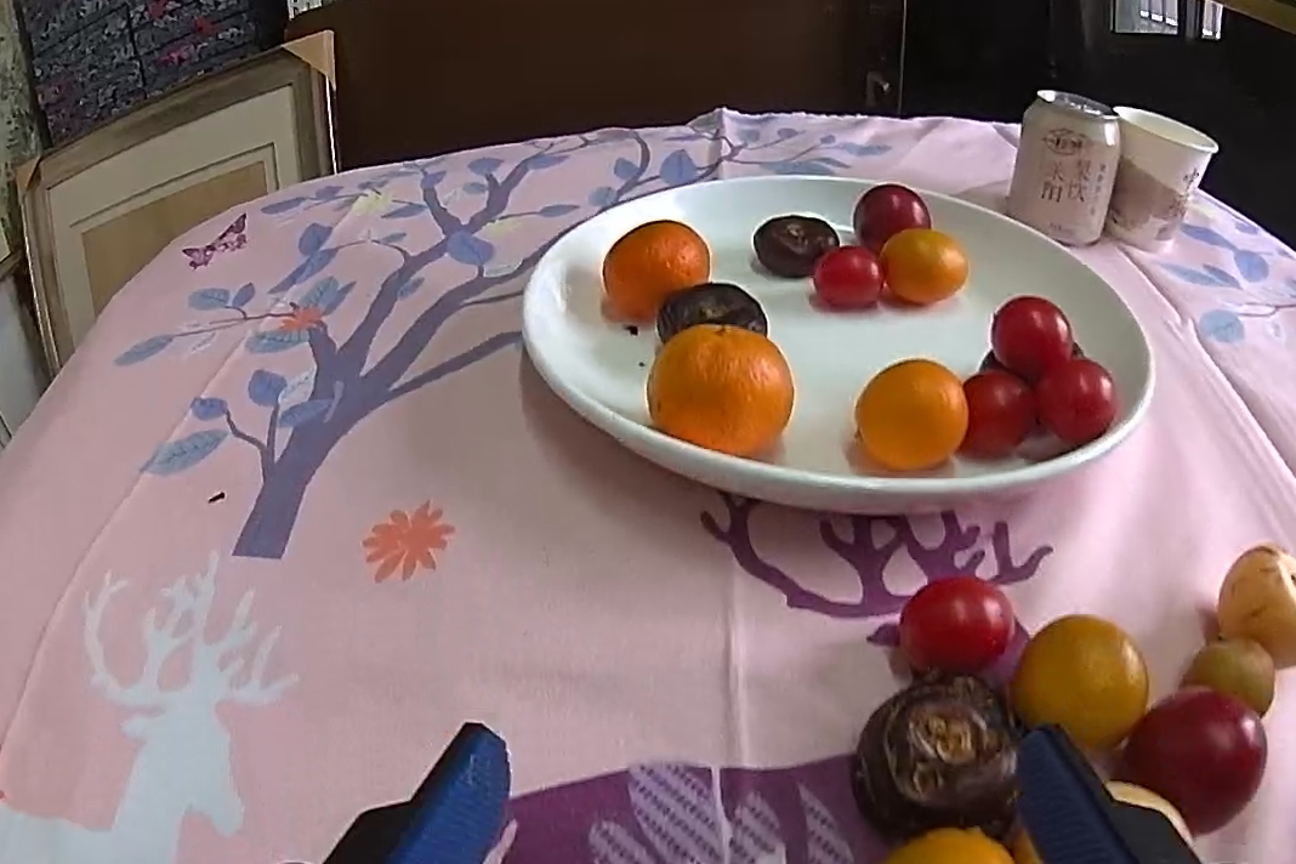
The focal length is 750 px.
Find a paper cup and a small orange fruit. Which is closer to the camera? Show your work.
Paper cup: at (1166, 159), depth ≈ 36.5 cm
Small orange fruit: at (909, 416), depth ≈ 22.5 cm
Compare the depths: 22.5 < 36.5
Closer to the camera: small orange fruit
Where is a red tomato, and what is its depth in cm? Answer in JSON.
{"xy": [956, 624], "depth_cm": 18.5}
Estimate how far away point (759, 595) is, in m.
0.22
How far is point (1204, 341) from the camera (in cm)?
33.8
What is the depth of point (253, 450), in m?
0.25
